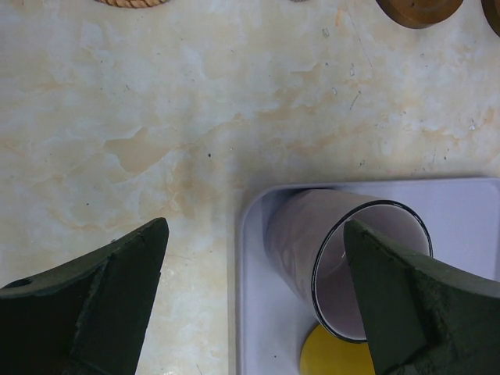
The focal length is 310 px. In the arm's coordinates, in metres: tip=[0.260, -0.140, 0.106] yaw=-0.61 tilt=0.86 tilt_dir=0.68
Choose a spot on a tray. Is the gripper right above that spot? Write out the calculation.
Tray: pixel (458, 208)
Where the gripper would land: (220, 206)
Gap right in the image ≈ 0.253 m
Gap up in the image ≈ -0.013 m
Image right, in the arm's axes = (cos(yaw), sin(yaw)) = (cos(-0.61), sin(-0.61)) = (0.820, -0.573)
Image up, in the arm's axes = (-sin(yaw), cos(yaw)) = (0.573, 0.820)
Move = gap right × image right + gap up × image up = 0.253 × (0.820, -0.573) + (-0.013) × (0.573, 0.820) = (0.200, -0.156) m
Goal = tip + move = (0.260, -0.140) + (0.200, -0.156) = (0.460, -0.296) m
Length of the move = √(0.200² + (-0.156)²) = 0.254 m
Lined up (within 0.02 m)? 0.254 ≥ 0.02, so no
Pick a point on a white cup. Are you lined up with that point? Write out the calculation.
White cup: pixel (305, 244)
Where the gripper would land: (220, 206)
Gap right in the image ≈ 0.039 m
Gap up in the image ≈ -0.017 m
Image right, in the arm's axes = (cos(yaw), sin(yaw)) = (cos(-0.61), sin(-0.61)) = (0.820, -0.573)
Image up, in the arm's axes = (-sin(yaw), cos(yaw)) = (0.573, 0.820)
Move = gap right × image right + gap up × image up = 0.039 × (0.820, -0.573) + (-0.017) × (0.573, 0.820) = (0.022, -0.036) m
Goal = tip + move = (0.260, -0.140) + (0.022, -0.036) = (0.282, -0.176) m
Length of the move = √(0.022² + (-0.036)²) = 0.042 m
Lined up (within 0.02 m)? 0.042 ≥ 0.02, so no
